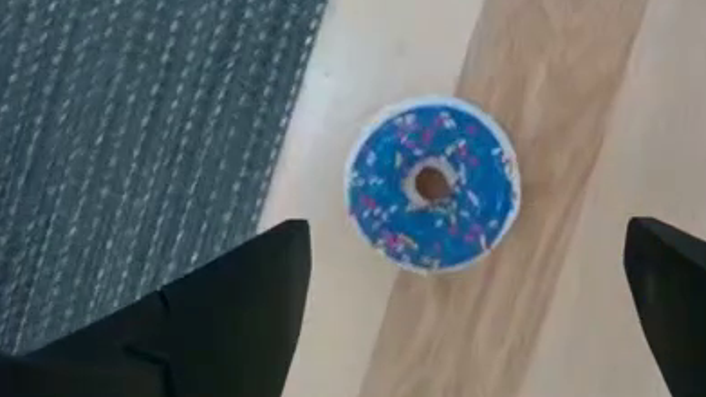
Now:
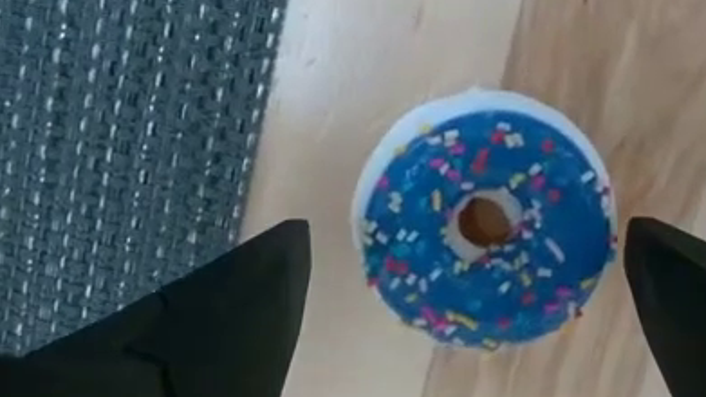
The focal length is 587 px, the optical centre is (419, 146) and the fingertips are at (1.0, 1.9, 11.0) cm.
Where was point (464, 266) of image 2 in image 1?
[414, 207]
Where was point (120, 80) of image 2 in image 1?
[202, 77]
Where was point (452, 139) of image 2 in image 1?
[410, 120]
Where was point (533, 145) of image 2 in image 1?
[462, 127]
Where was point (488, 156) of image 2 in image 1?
[433, 133]
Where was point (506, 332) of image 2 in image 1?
[438, 254]
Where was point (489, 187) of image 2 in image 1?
[434, 155]
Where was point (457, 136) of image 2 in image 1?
[414, 118]
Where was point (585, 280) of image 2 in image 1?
[492, 221]
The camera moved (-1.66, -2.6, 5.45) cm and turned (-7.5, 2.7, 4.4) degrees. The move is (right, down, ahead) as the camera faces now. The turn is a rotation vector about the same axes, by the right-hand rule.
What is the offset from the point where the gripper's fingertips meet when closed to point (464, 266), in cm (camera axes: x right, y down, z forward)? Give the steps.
Same point in image 1: (414, 207)
Lens distortion: small
Corrected for the turn = (414, 207) rotated by (7.5, -2.7, -4.4) degrees = (388, 131)
Disparity in y = 131 − 266 = -135 px
Pixels from centre = 131 − 146 = -15 px
Depth = (focal length × move down − pixels from centre × move ahead) / disparity = (587 × (-2.6) − (-15) × 5.45) / (-135) = (-1526.2 − (-81.75)) / (-135) = -1444.45 / (-135) = 10.7 cm
Right of the camera = (x − centre x) × depth / focal length = (464 − 419) × 10.7 / 587 = 0.8 cm
Down from the camera = (y − centre y) × depth / focal length = (266 − 146) × 10.7 / 587 = 2.2 cm
Offset = (right, down, depth) − fingertips = (0.8, 2.2, 10.7) − (1.0, 1.9, 11.0) = (-0.2, 0.3, -0.3) cm
Between the fingers? yes
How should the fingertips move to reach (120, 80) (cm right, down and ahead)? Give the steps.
Same point in image 1: (202, 77)
Lens distortion: small
Corrected for the turn = (202, 77) rotated by (7.5, -2.7, -4.4) degrees = (157, 14)
Disparity in y = 14 − 80 = -66 px
Pixels from centre = 14 − 146 = -132 px
Depth = (focal length × move down − pixels from centre × move ahead) / disparity = (587 × (-2.6) − (-132) × 5.45) / (-66) = (-1526.2 − (-719.4)) / (-66) = -806.8 / (-66) = 12.2 cm
Right of the camera = (x − centre x) × depth / focal length = (120 − 419) × 12.2 / 587 = -6.2 cm
Down from the camera = (y − centre y) × depth / focal length = (80 − 146) × 12.2 / 587 = -1.4 cm
Offset = (right, down, depth) − fingertips = (-6.2, -1.4, 12.2) − (1.0, 1.9, 11.0) = (-7.2, -3.3, 1.2) cm
Between the fingers? no
